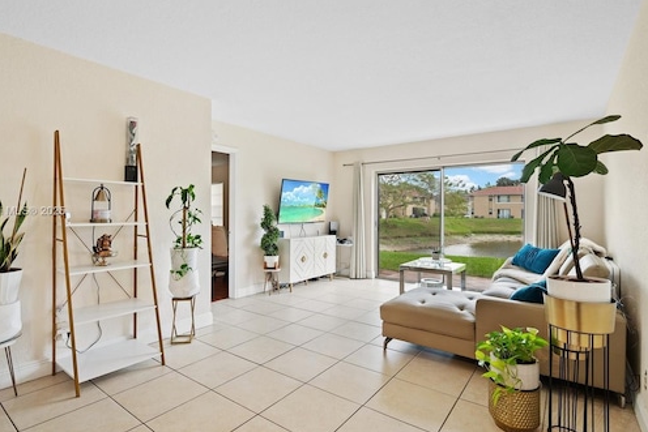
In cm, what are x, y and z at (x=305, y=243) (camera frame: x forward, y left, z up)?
(546, 32, -44)

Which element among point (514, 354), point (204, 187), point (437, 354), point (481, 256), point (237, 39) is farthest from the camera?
point (481, 256)

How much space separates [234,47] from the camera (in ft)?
8.12

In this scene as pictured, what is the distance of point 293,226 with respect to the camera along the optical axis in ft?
19.1

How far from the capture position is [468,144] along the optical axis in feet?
17.3

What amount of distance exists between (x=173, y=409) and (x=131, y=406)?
28 cm

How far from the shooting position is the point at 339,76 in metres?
3.00

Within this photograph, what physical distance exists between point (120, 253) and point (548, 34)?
3720 millimetres

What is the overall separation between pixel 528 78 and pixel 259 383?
342 centimetres

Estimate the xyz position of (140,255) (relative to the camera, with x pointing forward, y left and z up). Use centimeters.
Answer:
(304, 168, -36)

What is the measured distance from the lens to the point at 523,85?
323 centimetres

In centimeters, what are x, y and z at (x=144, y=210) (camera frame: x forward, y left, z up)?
(285, 155, 5)

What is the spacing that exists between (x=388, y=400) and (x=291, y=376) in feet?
2.35

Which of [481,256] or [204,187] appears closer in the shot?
[204,187]

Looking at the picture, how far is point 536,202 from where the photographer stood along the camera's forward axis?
473cm

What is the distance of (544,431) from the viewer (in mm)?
1923

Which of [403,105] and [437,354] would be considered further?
[403,105]

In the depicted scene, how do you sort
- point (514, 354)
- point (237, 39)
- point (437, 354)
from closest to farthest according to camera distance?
point (514, 354) → point (237, 39) → point (437, 354)

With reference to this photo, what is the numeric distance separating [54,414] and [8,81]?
2.23 meters

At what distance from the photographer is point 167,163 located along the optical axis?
126 inches

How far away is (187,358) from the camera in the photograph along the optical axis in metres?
2.79

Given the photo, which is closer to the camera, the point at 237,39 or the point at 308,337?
the point at 237,39

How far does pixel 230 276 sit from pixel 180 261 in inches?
71.1
